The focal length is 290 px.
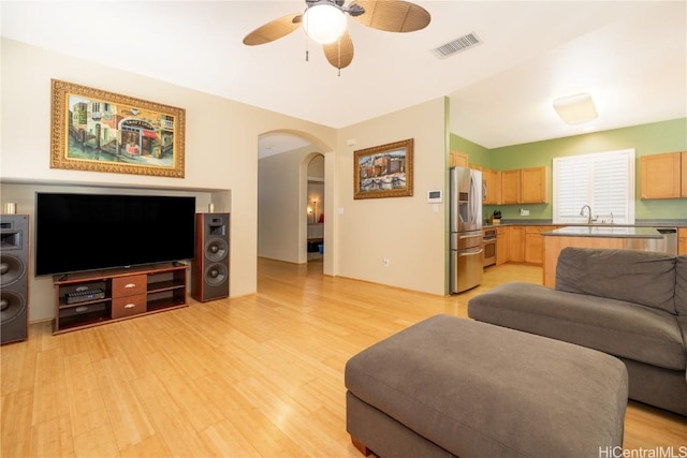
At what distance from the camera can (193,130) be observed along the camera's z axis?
3621 mm

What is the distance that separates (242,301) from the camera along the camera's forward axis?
3.81 meters

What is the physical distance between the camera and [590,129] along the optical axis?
18.5 ft

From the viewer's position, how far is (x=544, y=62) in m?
3.07

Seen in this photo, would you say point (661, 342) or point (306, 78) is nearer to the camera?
point (661, 342)

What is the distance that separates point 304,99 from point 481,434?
13.4 ft

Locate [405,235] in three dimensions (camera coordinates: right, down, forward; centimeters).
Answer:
(96, 10, 447)

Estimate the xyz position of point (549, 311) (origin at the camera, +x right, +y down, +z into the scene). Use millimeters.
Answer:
(1406, 565, 1959)

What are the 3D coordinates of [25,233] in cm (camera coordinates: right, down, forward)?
(-280, 4, 252)

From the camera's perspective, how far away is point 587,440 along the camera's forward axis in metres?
0.81

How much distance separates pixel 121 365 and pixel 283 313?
5.08ft

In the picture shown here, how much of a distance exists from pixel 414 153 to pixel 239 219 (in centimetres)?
274

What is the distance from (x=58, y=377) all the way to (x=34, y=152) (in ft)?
6.75

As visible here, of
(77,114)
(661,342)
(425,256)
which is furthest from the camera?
(425,256)

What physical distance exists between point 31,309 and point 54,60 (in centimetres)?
251

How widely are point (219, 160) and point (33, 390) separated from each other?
2.81 meters

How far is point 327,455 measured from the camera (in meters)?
1.37

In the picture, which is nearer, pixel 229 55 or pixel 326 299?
pixel 229 55

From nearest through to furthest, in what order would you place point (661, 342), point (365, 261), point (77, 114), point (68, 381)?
point (661, 342)
point (68, 381)
point (77, 114)
point (365, 261)

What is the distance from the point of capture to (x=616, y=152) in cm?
558

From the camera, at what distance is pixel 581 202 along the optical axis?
6070 mm

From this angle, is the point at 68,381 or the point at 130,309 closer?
the point at 68,381

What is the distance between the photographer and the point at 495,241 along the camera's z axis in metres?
6.40
